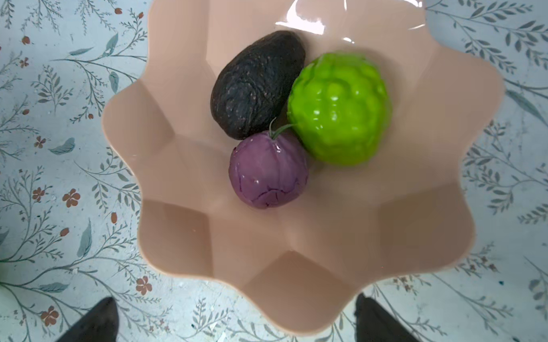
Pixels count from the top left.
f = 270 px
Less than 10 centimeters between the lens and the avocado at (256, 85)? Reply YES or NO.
NO
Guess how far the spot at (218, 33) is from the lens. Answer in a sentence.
The distance from the camera to the spot at (218, 33) is 22 centimeters.
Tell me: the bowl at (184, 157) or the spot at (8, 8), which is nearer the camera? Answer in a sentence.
In the comparison between the bowl at (184, 157) and the spot at (8, 8), the closer to the camera is the bowl at (184, 157).
